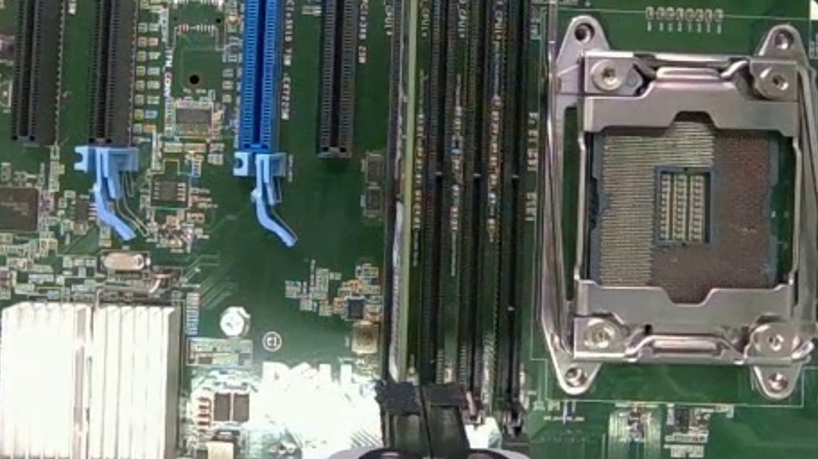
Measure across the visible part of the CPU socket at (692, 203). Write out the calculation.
True size ≈ 8.3 cm
Opposite edges: (688, 362), (696, 56)
Size in pixels = √((696 - 688)² + (362 - 56)²) = 306 px
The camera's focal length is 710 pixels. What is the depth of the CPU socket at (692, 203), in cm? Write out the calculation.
Distance = focal length × true size / size in pixels = 710 × 8.3 / 306 = 19.3 cm
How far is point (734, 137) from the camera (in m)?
0.19
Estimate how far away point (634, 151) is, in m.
0.19
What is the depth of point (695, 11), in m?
0.20
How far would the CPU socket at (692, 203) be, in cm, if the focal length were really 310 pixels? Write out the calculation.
Distance = focal length × true size / size in pixels = 310 × 8.3 / 306 = 8.4 cm
